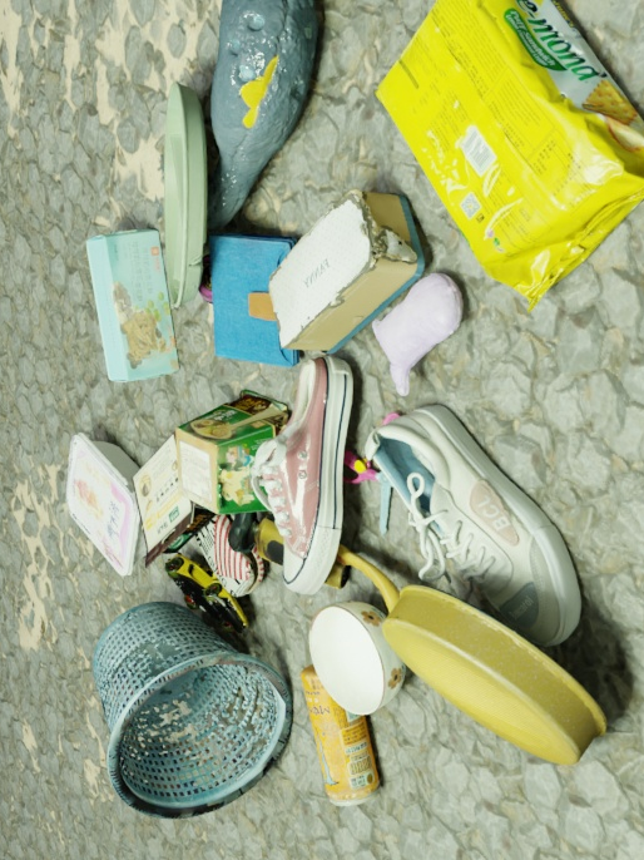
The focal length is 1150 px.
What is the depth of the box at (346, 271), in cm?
106.0
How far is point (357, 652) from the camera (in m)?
1.122
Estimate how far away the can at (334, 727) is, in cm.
122.5
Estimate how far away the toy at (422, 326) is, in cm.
100.9
